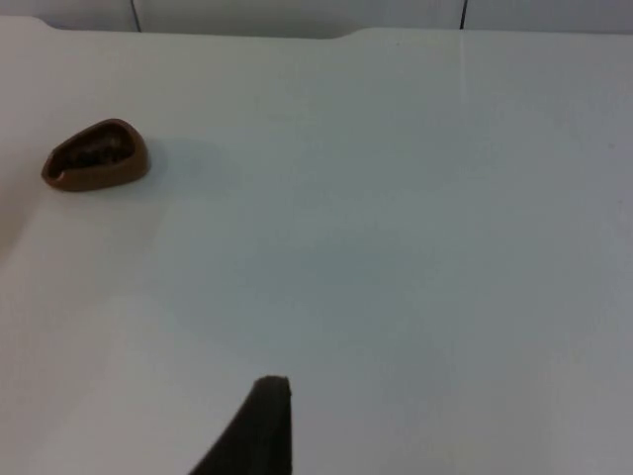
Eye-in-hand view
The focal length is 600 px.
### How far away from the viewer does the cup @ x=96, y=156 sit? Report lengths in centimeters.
57.0 cm

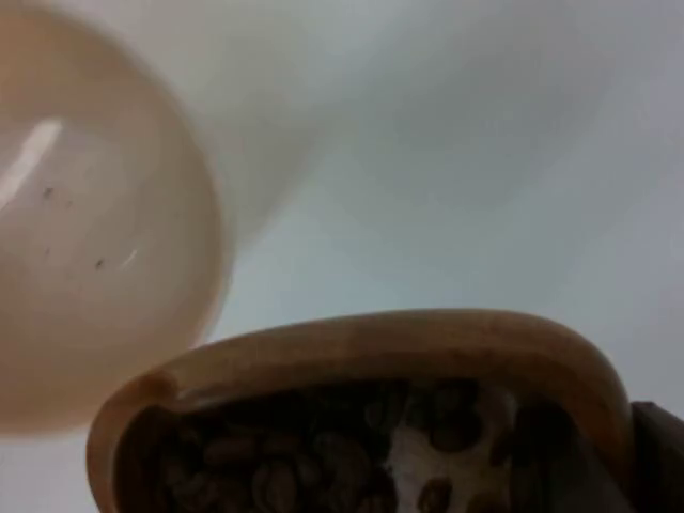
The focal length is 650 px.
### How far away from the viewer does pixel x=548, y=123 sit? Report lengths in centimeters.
30.2 cm

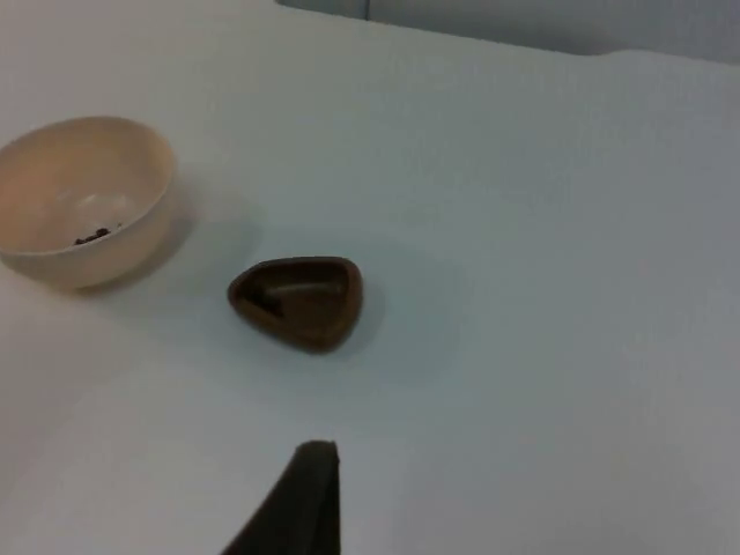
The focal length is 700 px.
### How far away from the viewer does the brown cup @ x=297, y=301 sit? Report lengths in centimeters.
50.1 cm

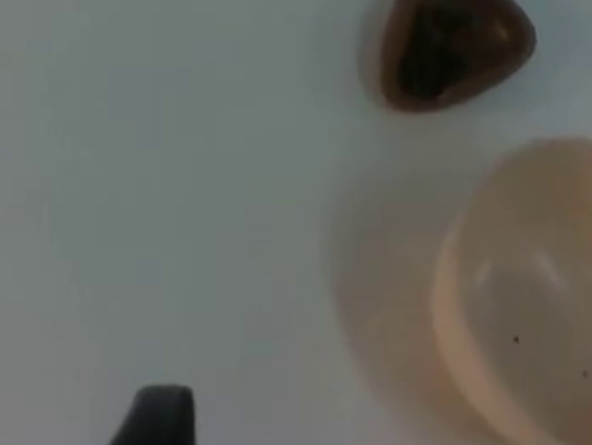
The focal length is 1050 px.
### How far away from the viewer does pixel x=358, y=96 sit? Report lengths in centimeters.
53.0 cm

